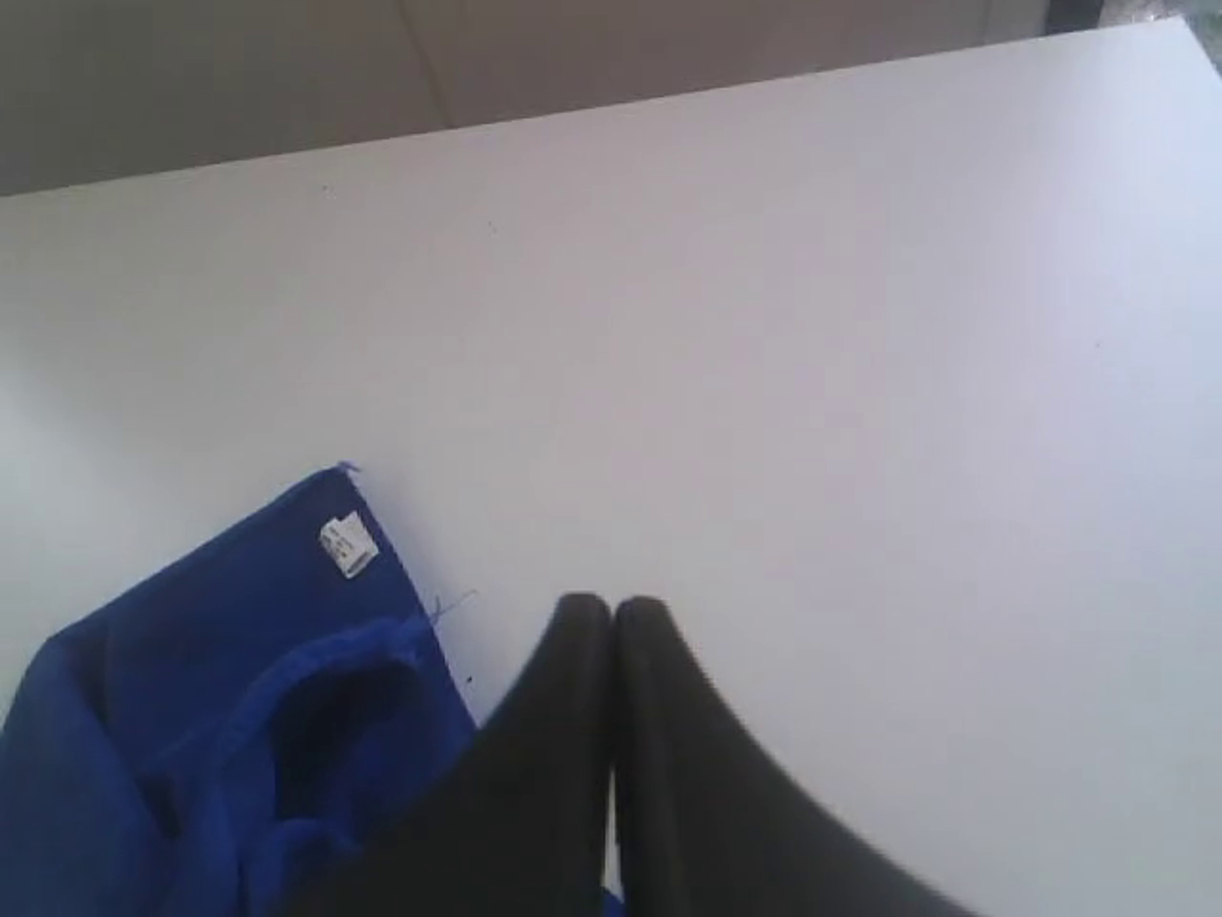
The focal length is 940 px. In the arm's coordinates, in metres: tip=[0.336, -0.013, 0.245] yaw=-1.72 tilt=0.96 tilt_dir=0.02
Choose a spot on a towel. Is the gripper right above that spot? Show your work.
Towel: pixel (209, 688)
Where the gripper would land: (751, 913)
Gap right in the image ≈ -0.215 m
Gap up in the image ≈ 0.084 m
Image right, in the arm's axes = (cos(yaw), sin(yaw)) = (cos(-1.72), sin(-1.72)) = (-0.149, -0.989)
Image up, in the arm's axes = (-sin(yaw), cos(yaw)) = (0.989, -0.149)
Move = gap right × image right + gap up × image up = -0.215 × (-0.149, -0.989) + 0.084 × (0.989, -0.149) = (0.115, 0.200) m
Goal = tip + move = (0.336, -0.013) + (0.115, 0.200) = (0.451, 0.187) m
Distance to move = √(0.115² + 0.200²) = 0.231 m
Lined up (within 0.02 m)? 0.231 ≥ 0.02, so no
